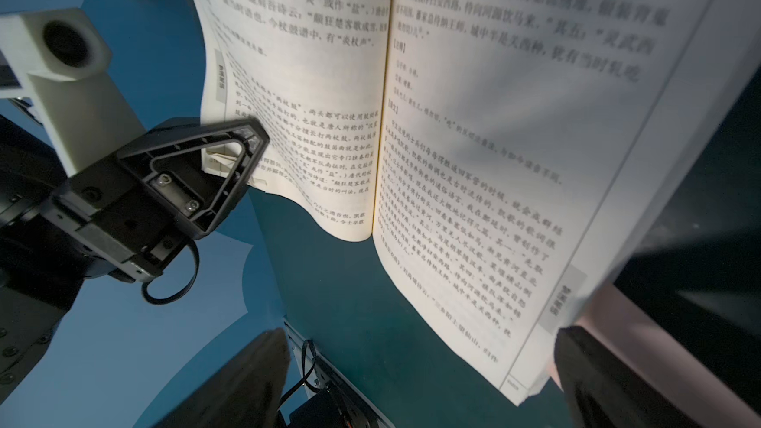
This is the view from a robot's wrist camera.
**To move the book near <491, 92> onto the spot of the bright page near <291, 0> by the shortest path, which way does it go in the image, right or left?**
Left.

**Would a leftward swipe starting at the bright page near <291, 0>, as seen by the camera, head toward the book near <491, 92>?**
No.

